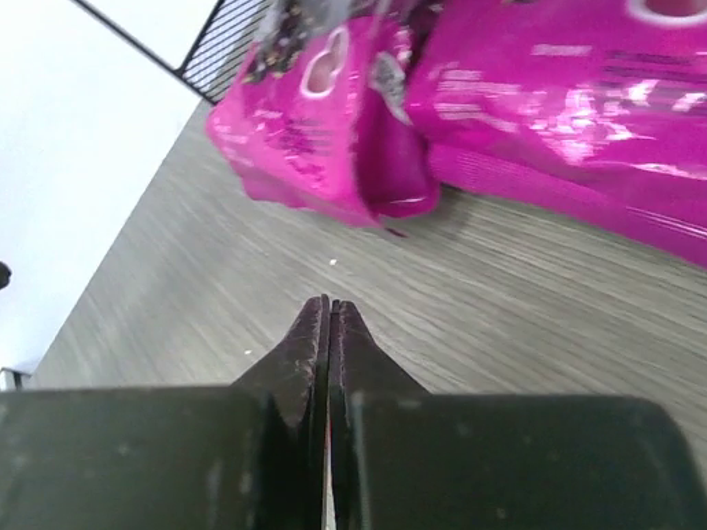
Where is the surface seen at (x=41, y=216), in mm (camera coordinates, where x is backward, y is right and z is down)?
(-526, -312, -49)

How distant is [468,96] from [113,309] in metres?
0.373

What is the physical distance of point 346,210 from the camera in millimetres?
212

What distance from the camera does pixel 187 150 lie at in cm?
48.1

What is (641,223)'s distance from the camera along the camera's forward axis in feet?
0.501

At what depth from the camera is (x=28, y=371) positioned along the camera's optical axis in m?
0.577

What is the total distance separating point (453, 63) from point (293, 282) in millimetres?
162

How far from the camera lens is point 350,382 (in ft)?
0.287

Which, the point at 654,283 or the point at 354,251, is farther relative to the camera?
the point at 354,251

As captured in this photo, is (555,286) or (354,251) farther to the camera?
(354,251)

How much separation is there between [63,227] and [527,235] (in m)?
0.489

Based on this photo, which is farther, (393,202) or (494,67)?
(393,202)

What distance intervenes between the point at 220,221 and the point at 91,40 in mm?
255

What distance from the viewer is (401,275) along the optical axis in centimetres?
25.6

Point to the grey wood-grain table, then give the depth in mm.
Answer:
[560,317], 198 mm

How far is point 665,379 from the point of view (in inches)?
6.66

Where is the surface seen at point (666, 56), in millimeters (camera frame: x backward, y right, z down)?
(-136, 80, -53)

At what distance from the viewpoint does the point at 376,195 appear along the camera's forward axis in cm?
22.1
